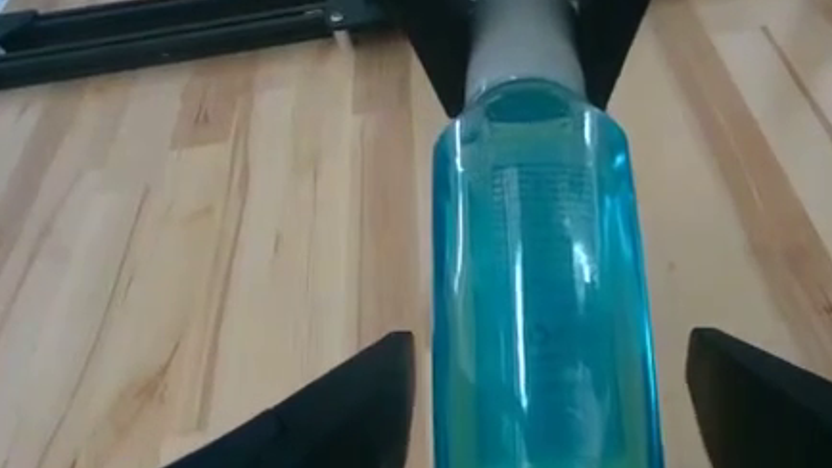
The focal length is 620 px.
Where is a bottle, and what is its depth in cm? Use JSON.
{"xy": [547, 411], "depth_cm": 8.9}
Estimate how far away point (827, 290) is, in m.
0.320
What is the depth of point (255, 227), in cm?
38.6
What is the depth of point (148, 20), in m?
0.523
